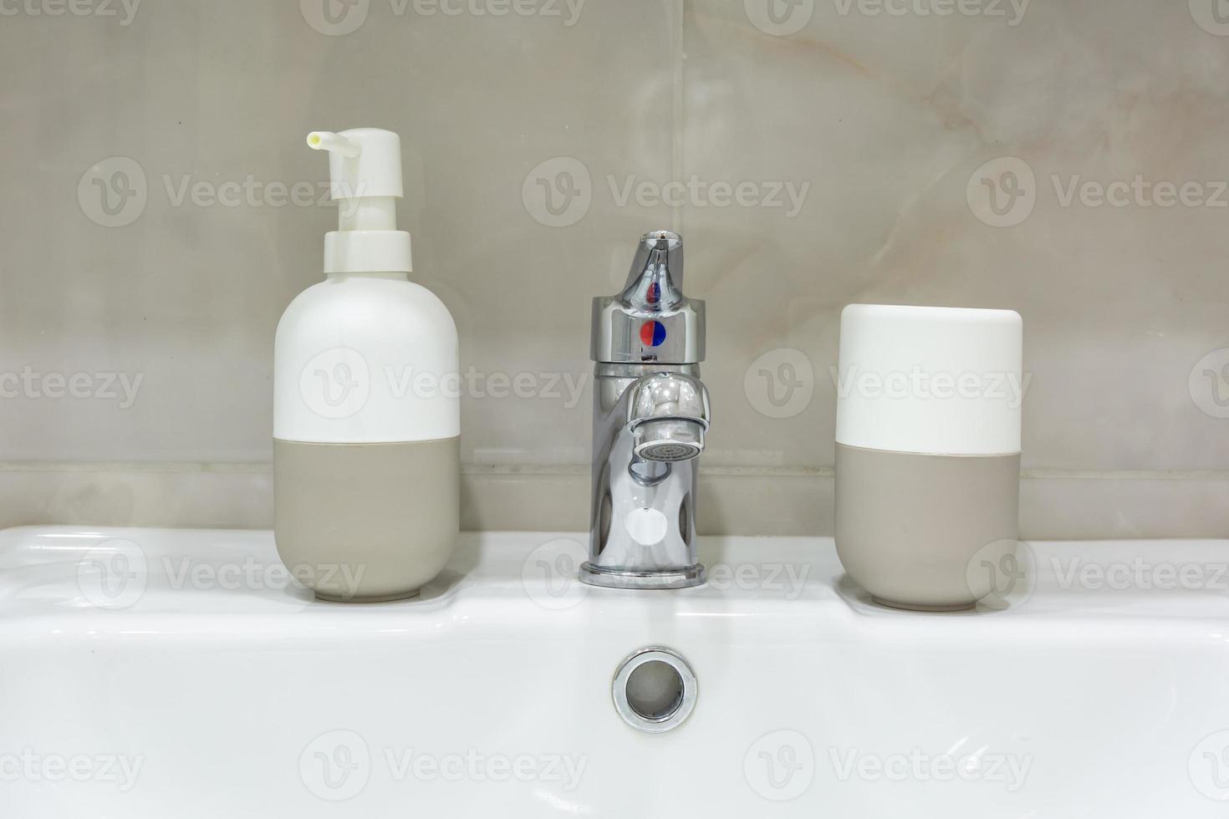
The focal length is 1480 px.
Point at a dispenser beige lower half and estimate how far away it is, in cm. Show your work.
Pixel: (366, 515)
Endpoints: (276, 520), (457, 510)
Apparent size = sqrt((457 - 276)**2 + (520 - 510)**2) = 181 px
Physical size ~ 7.0 cm
Distance = focal length * physical size / apparent size = 1480 * 7.0 / 181 = 57.2 cm
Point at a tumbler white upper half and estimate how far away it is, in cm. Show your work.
Pixel: (930, 378)
Endpoints: (838, 373), (1025, 386)
Apparent size = sqrt((1025 - 838)**2 + (386 - 373)**2) = 187 px
Physical size ~ 7.1 cm
Distance = focal length * physical size / apparent size = 1480 * 7.1 / 187 = 56.2 cm
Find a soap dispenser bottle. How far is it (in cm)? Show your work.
Pixel: (365, 400)
Endpoints: (365, 128), (365, 599)
Apparent size = 599 - 128 = 471 px
Physical size ~ 18.0 cm
Distance = focal length * physical size / apparent size = 1480 * 18.0 / 471 = 56.6 cm
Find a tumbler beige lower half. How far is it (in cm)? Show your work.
Pixel: (925, 525)
Endpoints: (836, 520), (1017, 529)
Apparent size = sqrt((1017 - 836)**2 + (529 - 520)**2) = 181 px
Physical size ~ 6.9 cm
Distance = focal length * physical size / apparent size = 1480 * 6.9 / 181 = 56.4 cm
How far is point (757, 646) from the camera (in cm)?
56.3
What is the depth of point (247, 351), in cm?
66.9
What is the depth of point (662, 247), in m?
0.564
